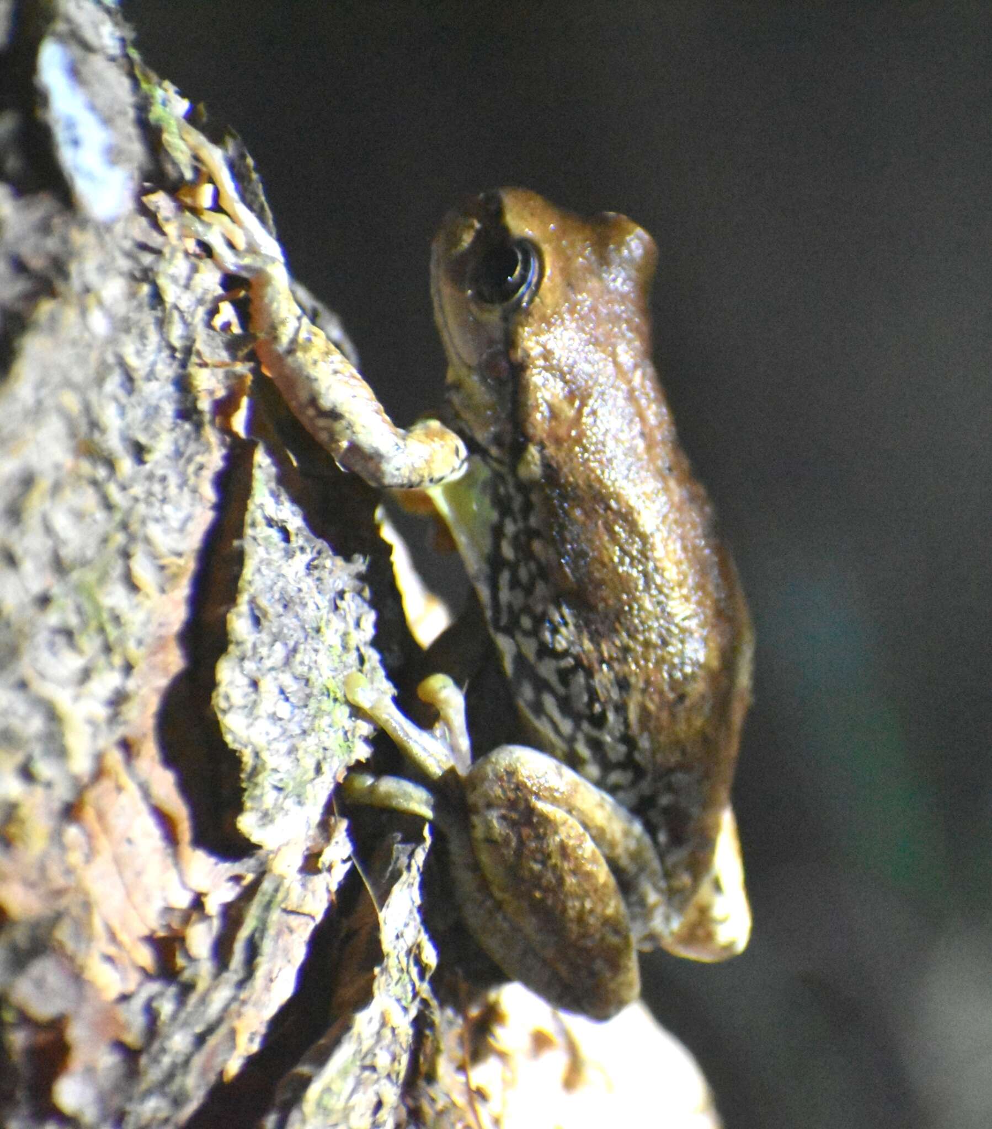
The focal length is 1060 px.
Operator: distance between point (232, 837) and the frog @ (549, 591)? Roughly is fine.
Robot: ~2 centimeters.
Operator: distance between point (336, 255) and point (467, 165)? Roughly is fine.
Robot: ~1 centimeter.
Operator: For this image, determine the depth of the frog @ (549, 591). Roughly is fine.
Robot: ~5 centimeters.
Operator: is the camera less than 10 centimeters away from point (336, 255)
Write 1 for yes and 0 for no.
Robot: 1
